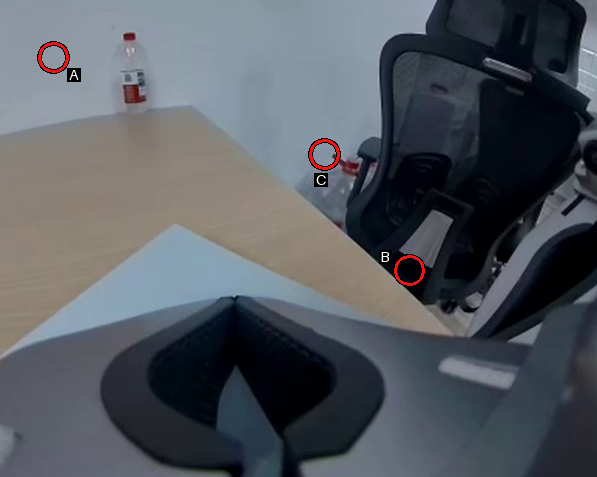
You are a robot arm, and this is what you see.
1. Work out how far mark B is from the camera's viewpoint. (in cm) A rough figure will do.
71 cm
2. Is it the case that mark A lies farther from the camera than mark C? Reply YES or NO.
NO
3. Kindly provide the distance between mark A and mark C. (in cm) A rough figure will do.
117 cm
